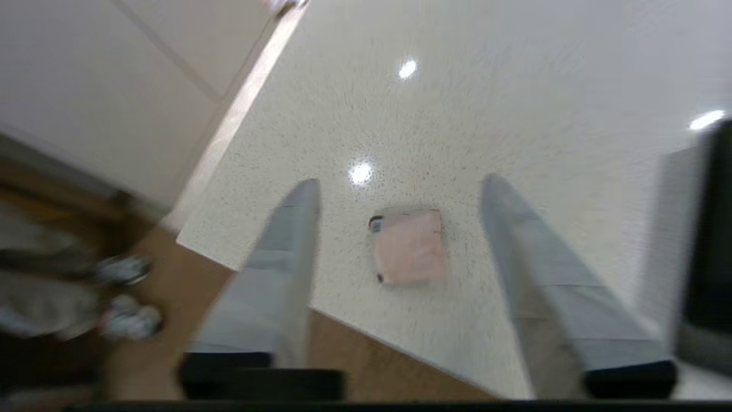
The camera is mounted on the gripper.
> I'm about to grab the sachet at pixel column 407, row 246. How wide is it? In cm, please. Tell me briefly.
Roughly 7.7 cm.
